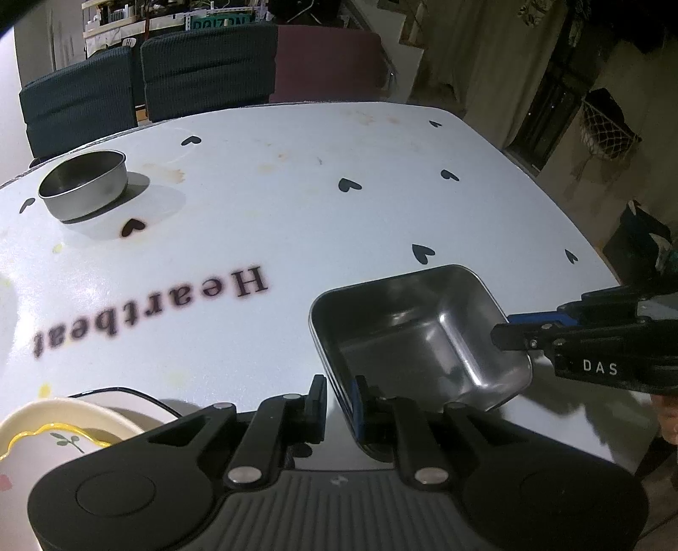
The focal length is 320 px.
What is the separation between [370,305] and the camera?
211 mm

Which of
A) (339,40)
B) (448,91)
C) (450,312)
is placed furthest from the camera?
(448,91)

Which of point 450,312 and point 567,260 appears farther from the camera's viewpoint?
point 567,260

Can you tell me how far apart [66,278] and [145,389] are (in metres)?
0.148

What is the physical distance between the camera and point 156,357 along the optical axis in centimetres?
19.5

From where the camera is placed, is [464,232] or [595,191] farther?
[595,191]

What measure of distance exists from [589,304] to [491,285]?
0.385 feet

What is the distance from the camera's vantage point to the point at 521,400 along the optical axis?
0.226 m

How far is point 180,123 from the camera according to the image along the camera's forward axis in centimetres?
37.0

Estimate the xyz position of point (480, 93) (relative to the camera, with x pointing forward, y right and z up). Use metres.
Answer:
(1.977, 1.178, 1.794)

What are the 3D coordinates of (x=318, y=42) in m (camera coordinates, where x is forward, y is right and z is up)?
(1.225, -0.104, 1.417)

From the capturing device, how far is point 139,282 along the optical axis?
0.223 m

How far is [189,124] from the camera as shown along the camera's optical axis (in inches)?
14.55

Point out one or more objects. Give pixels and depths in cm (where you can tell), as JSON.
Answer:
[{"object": "white table", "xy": [297, 221], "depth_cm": 28.9}, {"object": "cream floral plate", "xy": [51, 441]}, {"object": "square steel tray", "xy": [418, 335], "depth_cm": 24.2}, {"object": "round steel bowl", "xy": [85, 185], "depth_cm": 21.6}]

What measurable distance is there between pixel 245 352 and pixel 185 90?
2.653 ft

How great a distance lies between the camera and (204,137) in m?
0.352

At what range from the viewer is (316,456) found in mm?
182

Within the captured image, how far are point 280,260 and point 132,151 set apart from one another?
293 mm
